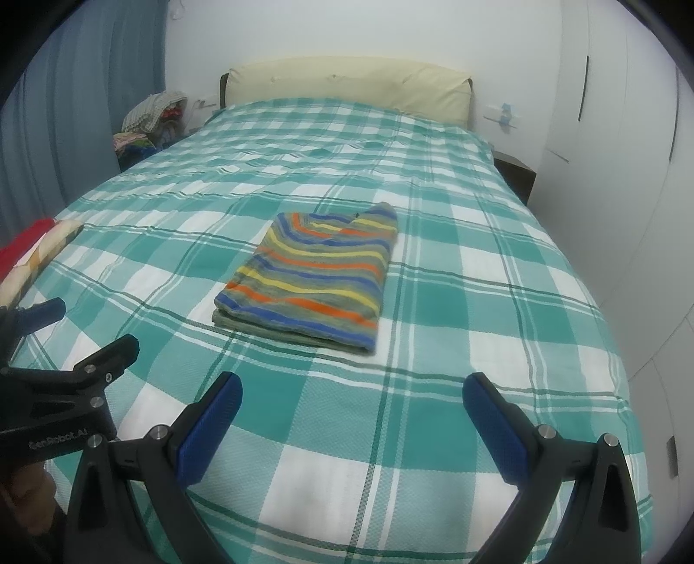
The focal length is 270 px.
Question: Is the camera closer to the spot at (207, 97) than to the headboard near (347, 83)? Write 1 for yes and 0 for no.
Answer: 0

Question: what is distance of the spot at (174, 398) to the camera
[millimetres] Answer in a sentence.
Answer: The spot at (174, 398) has a depth from the camera of 211 mm.

Question: Not the pixel distance, the real one: how far is the spot at (293, 301) from the headboard near (347, 83) (millimetres)? Answer in a sentence.
Answer: The distance from the spot at (293, 301) to the headboard near (347, 83) is 1564 mm.

Question: Which is at a greater distance from the camera, the spot at (146, 170) or the spot at (260, 270)? Answer in a sentence.
Answer: Depth comparison of the spot at (146, 170) and the spot at (260, 270): the farther is the spot at (146, 170).

Question: How far is the spot at (276, 139) from me, looking through this camera (millimetres)? Answer in a sentence.
Answer: The range from the camera to the spot at (276, 139) is 1031 mm.

Question: For this image, determine the depth of the spot at (488, 366). [millimetres] Answer in a sentence.
Answer: The spot at (488, 366) lies at roughly 255 mm from the camera.

Question: If I'm looking through this camera, how far away is the spot at (293, 301) (millimetres)? Answer in a sentence.
Answer: Along the camera's viewing axis, the spot at (293, 301) is 287 mm out.

